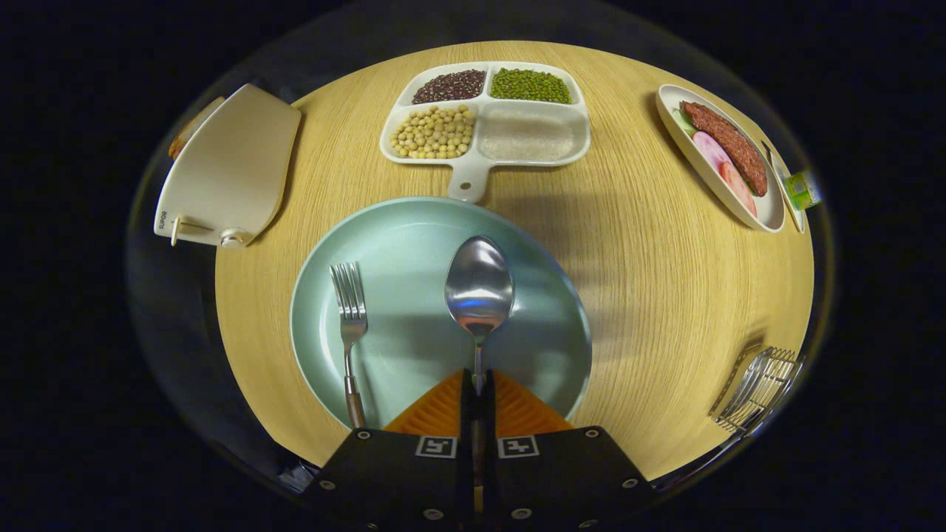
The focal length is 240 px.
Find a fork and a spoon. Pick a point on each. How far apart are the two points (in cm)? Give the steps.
Fork: pixel (346, 279), depth ≈ 16.0 cm
Spoon: pixel (477, 290), depth ≈ 13.8 cm
Offset in the image plane ≈ 9.8 cm
Depth offset = 16.0 - 13.8 = 2.2 cm
Straight-line distance = sqrt(offset in the image plane^2 + depth offset^2) = sqrt(9.8^2 + 2.2^2) = 10.0 cm
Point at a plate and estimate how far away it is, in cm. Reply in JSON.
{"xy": [399, 237], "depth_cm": 15.6}
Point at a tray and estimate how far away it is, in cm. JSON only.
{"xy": [497, 111], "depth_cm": 14.7}
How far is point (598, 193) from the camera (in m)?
0.149
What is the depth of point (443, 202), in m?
0.130
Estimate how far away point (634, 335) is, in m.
0.143
